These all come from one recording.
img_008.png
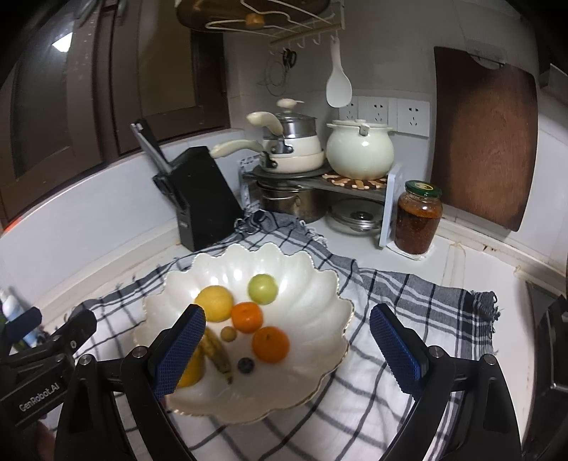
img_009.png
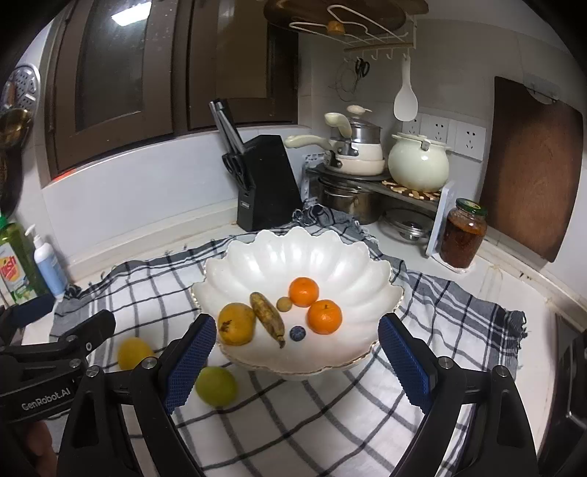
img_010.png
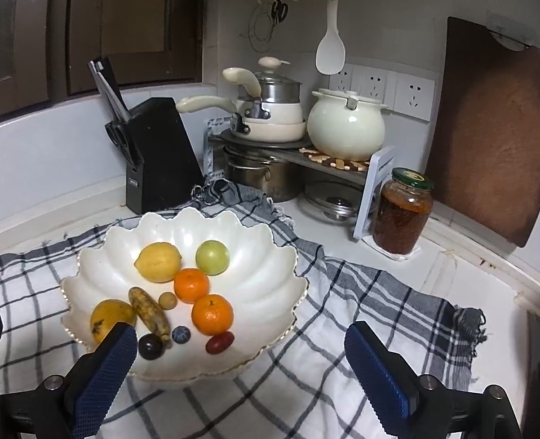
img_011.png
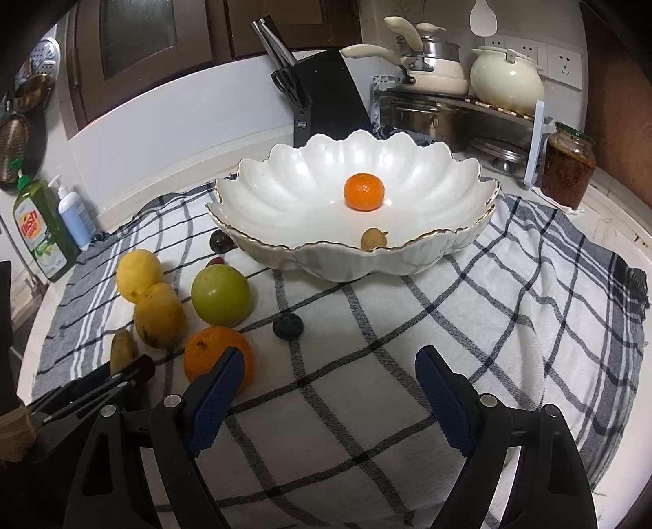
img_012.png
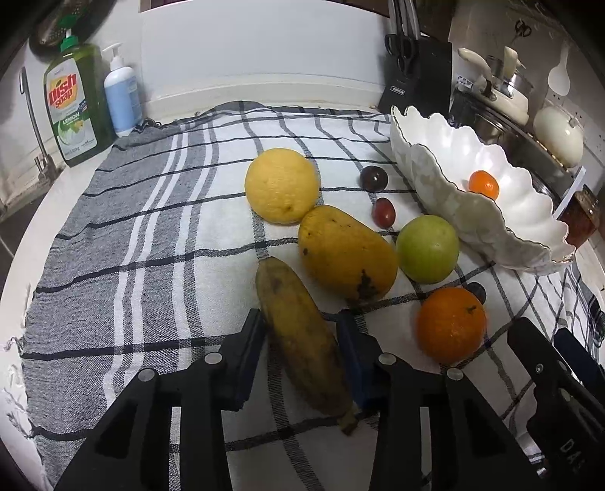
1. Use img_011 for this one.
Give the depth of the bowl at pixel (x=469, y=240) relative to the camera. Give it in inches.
6.6
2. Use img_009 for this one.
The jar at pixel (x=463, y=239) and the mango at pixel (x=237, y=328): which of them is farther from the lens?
jar
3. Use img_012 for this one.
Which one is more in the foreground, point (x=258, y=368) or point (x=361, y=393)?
point (x=361, y=393)
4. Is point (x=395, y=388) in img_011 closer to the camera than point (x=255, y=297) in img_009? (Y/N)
Y
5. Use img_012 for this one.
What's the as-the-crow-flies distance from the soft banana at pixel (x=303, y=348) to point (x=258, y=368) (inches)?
1.4
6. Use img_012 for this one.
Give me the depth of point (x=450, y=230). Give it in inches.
5.3
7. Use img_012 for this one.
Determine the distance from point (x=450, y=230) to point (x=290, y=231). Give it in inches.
4.6
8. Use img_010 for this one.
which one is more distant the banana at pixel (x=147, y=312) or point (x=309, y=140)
point (x=309, y=140)
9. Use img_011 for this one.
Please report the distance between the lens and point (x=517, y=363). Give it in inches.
5.3
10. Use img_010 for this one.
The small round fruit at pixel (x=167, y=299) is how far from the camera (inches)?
12.1
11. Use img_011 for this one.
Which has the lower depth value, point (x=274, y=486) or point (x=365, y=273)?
point (x=274, y=486)
